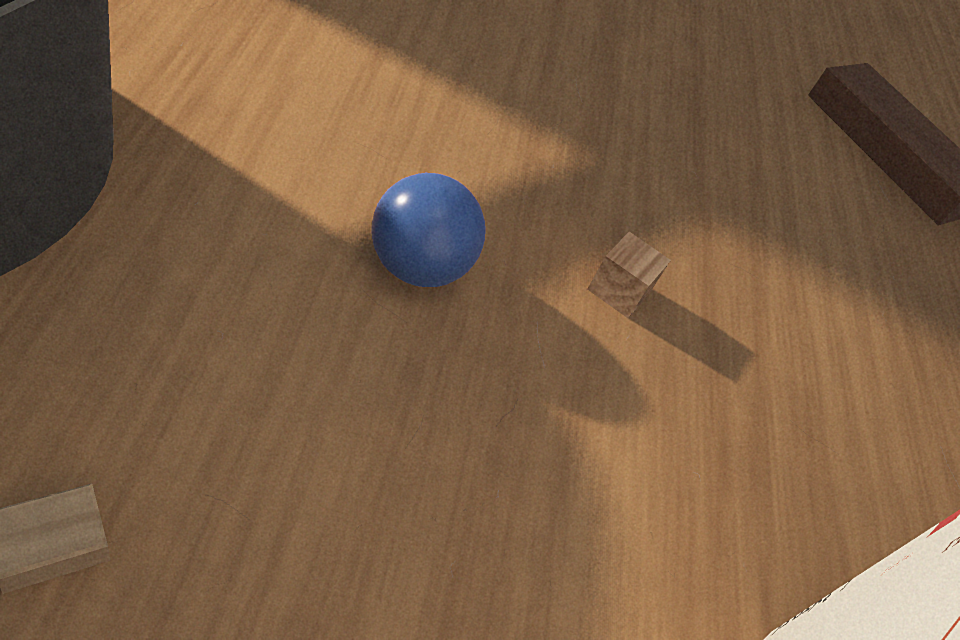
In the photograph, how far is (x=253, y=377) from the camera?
0.285m

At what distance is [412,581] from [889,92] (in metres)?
0.408

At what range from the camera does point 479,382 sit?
30.9cm

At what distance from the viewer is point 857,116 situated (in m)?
0.481

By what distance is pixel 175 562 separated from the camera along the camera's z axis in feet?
0.790

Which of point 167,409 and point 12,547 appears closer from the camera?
point 12,547

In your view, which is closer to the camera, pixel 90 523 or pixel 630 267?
pixel 90 523

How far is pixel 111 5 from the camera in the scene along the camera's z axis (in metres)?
0.386

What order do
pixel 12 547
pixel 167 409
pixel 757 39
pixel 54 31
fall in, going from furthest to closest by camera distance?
pixel 757 39 > pixel 167 409 > pixel 54 31 > pixel 12 547

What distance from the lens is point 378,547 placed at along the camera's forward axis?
0.260 meters

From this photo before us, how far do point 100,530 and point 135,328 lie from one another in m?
0.078

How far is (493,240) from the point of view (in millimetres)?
357

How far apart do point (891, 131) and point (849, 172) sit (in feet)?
0.106

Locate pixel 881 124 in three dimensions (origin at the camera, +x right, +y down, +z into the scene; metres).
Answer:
(0.222, -0.108, 0.470)

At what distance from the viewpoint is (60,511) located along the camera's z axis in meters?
0.230

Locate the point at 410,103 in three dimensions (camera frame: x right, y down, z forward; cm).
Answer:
(-3.3, -10.2, 40.0)

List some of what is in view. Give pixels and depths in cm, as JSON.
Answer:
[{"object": "ball", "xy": [428, 230], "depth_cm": 29.8}]

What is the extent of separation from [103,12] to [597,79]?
0.260 metres
